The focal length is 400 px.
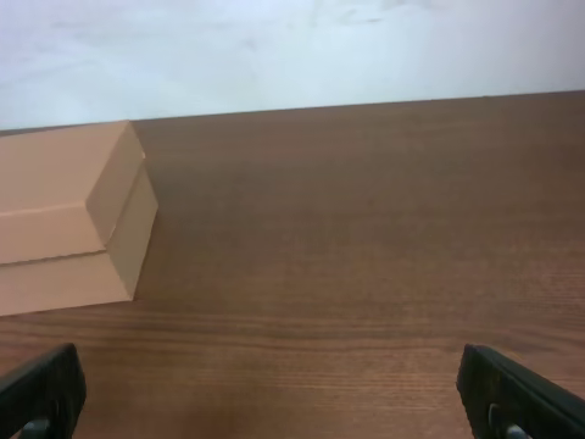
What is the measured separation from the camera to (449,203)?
394 millimetres

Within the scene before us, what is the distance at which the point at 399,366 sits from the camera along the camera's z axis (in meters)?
0.26

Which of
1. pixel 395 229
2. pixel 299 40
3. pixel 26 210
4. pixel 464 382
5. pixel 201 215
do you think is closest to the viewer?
pixel 464 382

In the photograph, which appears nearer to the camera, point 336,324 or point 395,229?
point 336,324

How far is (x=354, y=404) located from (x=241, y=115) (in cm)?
46.3

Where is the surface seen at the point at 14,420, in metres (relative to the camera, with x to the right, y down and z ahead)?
(-0.050, 0.036, 0.068)

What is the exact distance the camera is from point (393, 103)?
59.3 cm

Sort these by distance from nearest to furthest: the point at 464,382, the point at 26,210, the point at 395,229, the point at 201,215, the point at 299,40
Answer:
the point at 464,382 → the point at 26,210 → the point at 395,229 → the point at 201,215 → the point at 299,40

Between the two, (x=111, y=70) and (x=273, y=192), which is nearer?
(x=273, y=192)

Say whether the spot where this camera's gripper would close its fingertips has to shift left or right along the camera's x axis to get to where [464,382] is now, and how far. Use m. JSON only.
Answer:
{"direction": "right", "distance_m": 0.046}

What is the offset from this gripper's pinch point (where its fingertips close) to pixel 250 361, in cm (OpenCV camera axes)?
(-2.4, 6.3, 17.5)

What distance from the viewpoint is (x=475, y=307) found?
29.4 cm

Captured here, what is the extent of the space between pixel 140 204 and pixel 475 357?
0.33m

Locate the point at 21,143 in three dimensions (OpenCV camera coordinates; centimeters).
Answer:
(-24.0, -6.7, 33.6)

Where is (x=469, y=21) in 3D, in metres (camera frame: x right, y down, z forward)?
(0.232, -0.260, 0.526)

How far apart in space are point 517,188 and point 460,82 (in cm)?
23.8

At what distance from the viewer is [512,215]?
37.4 centimetres

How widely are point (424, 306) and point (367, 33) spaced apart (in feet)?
1.30

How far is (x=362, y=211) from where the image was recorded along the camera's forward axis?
1.288ft

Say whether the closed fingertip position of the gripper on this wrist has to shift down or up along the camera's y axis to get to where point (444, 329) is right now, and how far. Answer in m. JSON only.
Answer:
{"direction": "down", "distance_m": 0.043}

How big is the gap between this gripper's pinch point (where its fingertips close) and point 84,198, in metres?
0.22

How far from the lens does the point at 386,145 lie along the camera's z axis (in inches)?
19.44

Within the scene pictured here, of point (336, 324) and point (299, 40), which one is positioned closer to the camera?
point (336, 324)

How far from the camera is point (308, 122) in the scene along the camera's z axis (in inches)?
22.13

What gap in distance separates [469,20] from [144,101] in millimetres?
475

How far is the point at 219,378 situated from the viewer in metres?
0.26

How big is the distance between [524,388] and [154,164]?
493 millimetres
